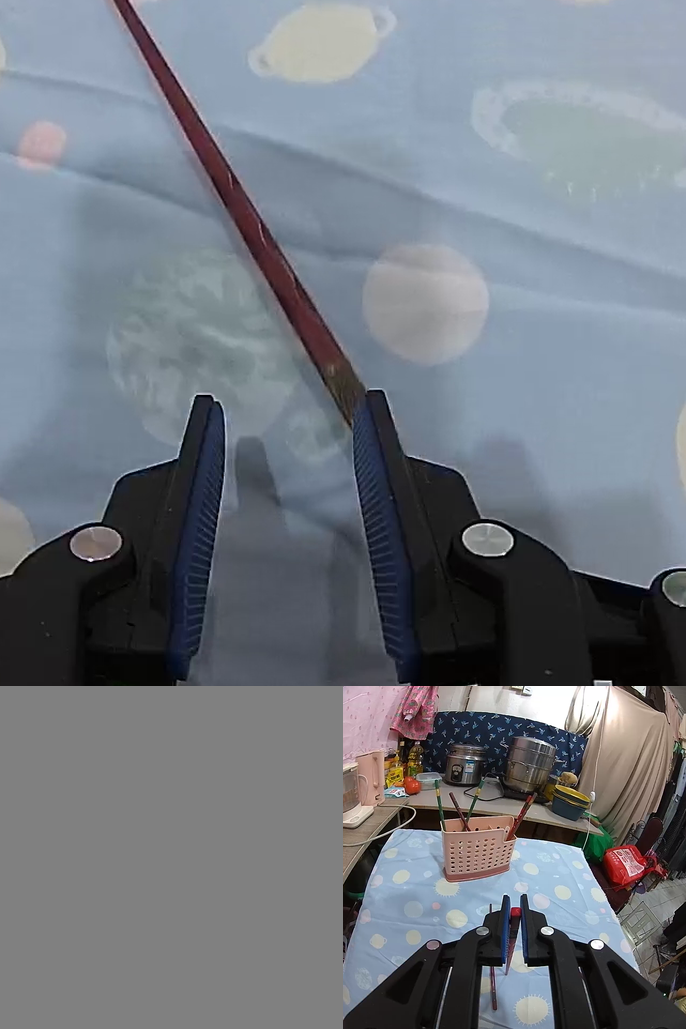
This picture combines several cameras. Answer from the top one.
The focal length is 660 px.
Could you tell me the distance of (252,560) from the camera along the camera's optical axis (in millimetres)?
145

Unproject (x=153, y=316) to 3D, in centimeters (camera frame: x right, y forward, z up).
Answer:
(-4.9, 16.6, 0.6)

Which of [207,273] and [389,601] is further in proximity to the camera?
[207,273]

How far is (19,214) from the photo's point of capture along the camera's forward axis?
0.603ft

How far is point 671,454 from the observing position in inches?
5.40

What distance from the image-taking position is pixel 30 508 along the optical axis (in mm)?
155

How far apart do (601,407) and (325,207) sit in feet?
0.278

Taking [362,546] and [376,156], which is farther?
[376,156]

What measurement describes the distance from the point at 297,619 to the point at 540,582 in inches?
3.13

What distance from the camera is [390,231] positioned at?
163 millimetres

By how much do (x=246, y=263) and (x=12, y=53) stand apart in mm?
139

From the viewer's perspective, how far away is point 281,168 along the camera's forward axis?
174 mm

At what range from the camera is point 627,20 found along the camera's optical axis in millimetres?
174

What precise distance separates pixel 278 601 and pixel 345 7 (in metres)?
0.171

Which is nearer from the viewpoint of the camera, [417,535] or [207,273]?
[417,535]

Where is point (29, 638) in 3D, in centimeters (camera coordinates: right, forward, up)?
(-3.4, 6.3, -3.4)

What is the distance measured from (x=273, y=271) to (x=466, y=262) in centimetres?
4.8

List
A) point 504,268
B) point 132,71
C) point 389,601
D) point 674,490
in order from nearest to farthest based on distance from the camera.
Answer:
point 389,601 → point 674,490 → point 504,268 → point 132,71

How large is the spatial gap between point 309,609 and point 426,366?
0.061m

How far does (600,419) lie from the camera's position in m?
0.142

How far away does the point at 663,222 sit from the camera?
0.153m

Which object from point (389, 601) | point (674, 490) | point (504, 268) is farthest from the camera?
point (504, 268)

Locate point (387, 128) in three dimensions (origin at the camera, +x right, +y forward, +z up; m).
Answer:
(0.012, 0.173, 0.058)
